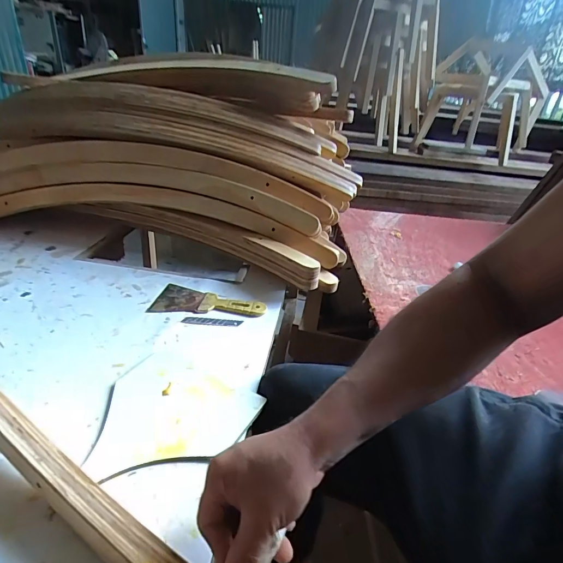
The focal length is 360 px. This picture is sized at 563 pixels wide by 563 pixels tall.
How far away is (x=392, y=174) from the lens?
224.8 cm

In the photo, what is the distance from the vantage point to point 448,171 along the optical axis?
237.9cm

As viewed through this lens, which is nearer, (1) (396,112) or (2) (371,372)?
(2) (371,372)

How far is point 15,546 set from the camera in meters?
0.319

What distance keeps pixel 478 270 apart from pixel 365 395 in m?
0.156

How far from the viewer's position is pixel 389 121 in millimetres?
2267

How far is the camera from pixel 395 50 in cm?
208.1

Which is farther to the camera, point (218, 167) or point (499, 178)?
point (499, 178)

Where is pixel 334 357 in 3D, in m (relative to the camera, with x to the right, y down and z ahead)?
(0.149, 0.214, 1.032)

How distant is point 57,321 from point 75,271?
0.180 m

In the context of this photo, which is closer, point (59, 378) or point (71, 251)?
point (59, 378)

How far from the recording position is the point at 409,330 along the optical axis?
0.335 m

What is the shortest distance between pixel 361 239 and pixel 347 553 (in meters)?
0.912

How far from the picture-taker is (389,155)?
2.362m

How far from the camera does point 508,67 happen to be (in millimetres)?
2269

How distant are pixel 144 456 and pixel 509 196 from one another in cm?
256.2

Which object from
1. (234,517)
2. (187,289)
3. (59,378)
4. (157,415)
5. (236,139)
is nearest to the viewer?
(234,517)

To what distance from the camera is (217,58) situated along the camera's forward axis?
936mm

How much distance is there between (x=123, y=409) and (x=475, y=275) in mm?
418

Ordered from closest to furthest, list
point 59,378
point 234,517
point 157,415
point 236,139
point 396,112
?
1. point 234,517
2. point 157,415
3. point 59,378
4. point 236,139
5. point 396,112

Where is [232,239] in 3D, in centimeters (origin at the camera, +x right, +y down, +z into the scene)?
(-10.4, -8.9, 77.6)

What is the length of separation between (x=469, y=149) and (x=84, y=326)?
8.898ft

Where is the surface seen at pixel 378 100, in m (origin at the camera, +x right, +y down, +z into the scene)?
(0.601, -1.126, 2.265)
